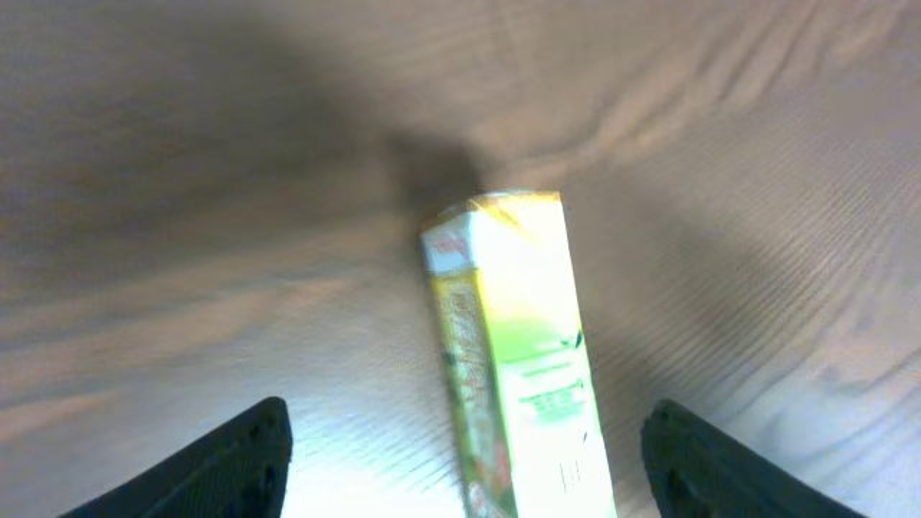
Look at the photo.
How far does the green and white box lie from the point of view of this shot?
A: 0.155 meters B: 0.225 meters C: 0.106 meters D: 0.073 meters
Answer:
A: 0.155 meters
